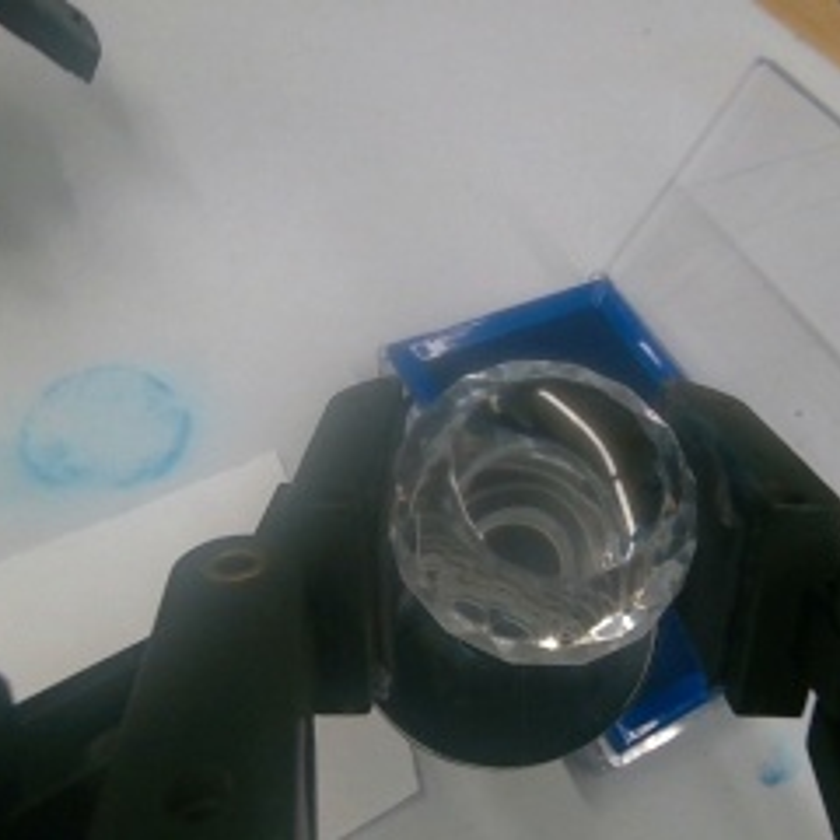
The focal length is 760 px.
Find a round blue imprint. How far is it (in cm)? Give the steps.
Pixel: (106, 432)
Edges: (26, 425), (190, 425)
Size in pixels = 190 - 26 = 164 px
Physical size ≈ 4.8 cm
Depth = focal length * physical size / size in pixels = 760 * 4.8 / 164 = 22.2 cm
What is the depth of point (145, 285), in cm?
26.1
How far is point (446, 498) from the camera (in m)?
0.082
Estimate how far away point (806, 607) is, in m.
0.075
